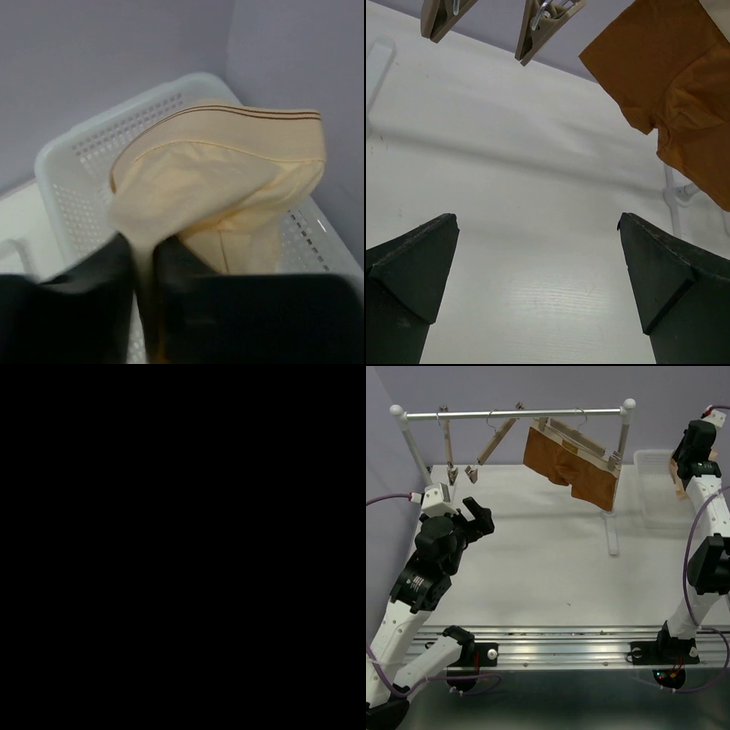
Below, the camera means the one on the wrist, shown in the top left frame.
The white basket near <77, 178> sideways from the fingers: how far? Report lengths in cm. 10.2 cm left
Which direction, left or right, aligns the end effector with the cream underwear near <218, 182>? right
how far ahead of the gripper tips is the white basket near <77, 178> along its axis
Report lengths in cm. 18.2 cm
